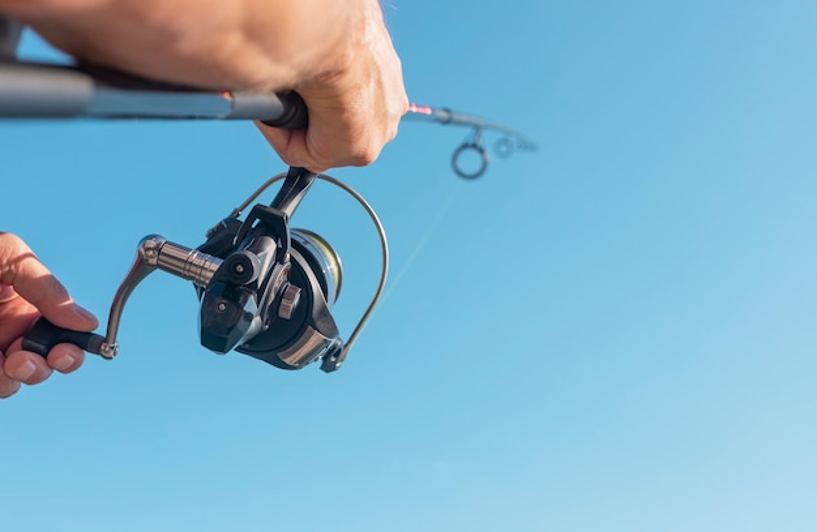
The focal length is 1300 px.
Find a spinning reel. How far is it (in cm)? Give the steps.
Pixel: (247, 286)
Opposite edges: (28, 333), (388, 260)
Size in pixels = sqrt((388 - 28)**2 + (333 - 260)**2) = 367 px
Actual size ~ 16.0 cm
Depth = focal length * actual size / size in pixels = 1300 * 16.0 / 367 = 56.7 cm
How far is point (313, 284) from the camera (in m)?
0.60
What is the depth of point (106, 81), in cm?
36.2
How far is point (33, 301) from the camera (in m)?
0.60
